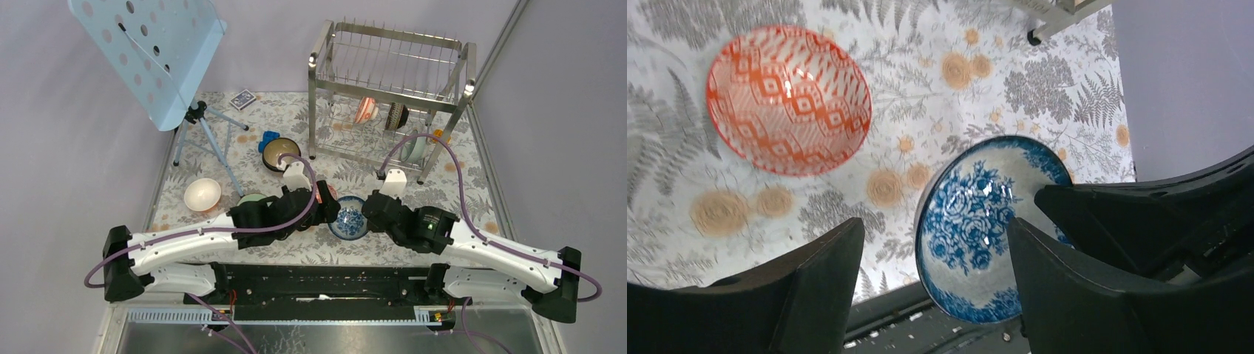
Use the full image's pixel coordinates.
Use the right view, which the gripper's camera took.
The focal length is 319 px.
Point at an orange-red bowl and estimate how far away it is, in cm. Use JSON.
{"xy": [789, 99], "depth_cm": 28.4}
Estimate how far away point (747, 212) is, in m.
0.273
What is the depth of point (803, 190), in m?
0.296
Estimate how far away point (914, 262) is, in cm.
35.3
